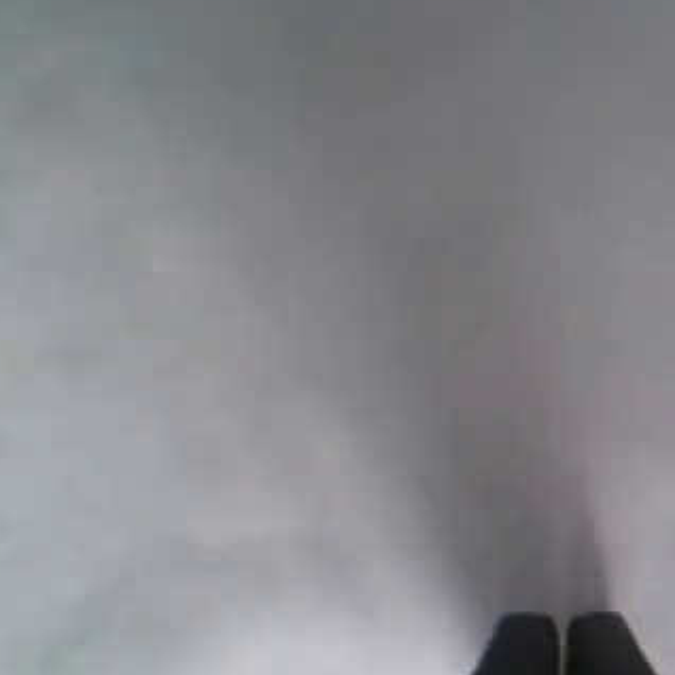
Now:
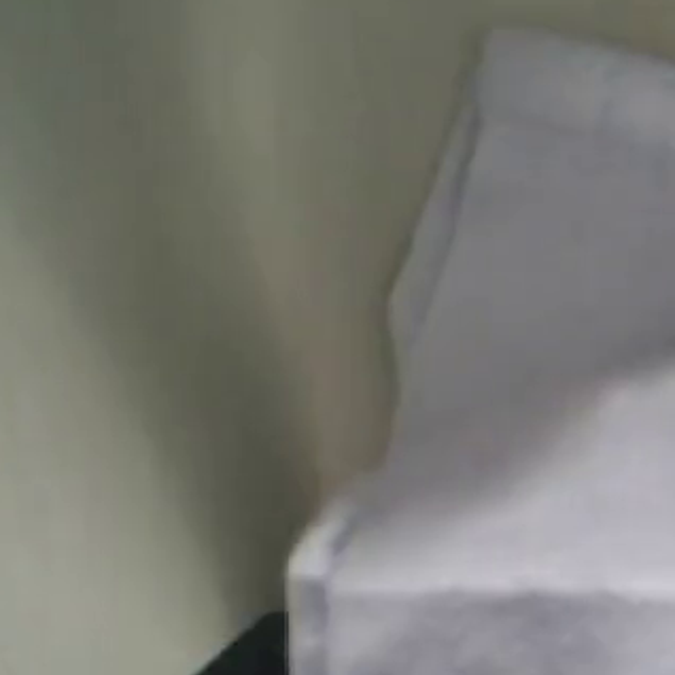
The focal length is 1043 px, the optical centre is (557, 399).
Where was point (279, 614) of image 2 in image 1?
on the gripper
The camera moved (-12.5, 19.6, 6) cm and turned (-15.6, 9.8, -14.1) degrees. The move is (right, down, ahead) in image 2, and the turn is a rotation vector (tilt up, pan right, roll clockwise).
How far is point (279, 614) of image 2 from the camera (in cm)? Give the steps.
In image 1: it moves with the camera, so can't triangulate
Depth ≈ 11.4 cm
